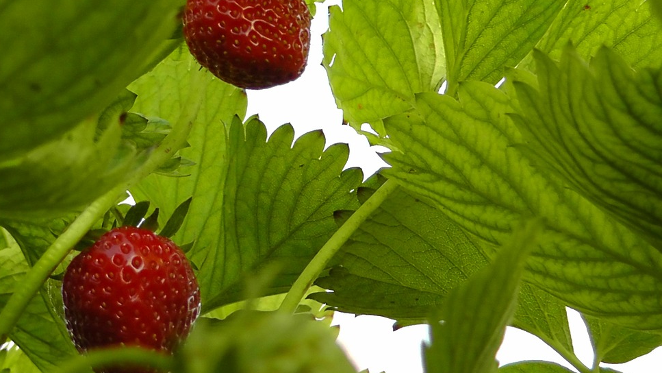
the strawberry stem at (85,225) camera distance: 24.0 cm
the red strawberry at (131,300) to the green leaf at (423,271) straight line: 7.2 cm
